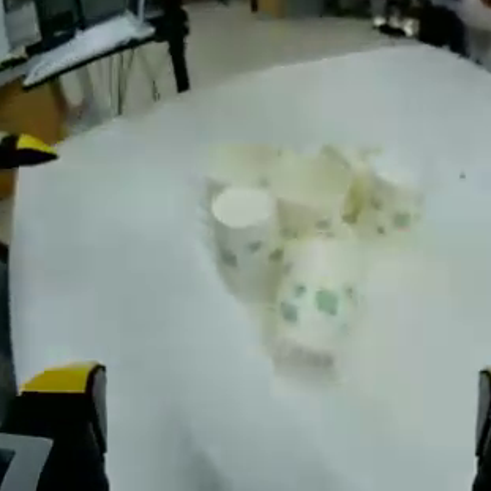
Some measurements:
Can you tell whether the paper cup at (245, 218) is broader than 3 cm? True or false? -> true
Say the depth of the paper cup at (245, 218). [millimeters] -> About 254 mm.
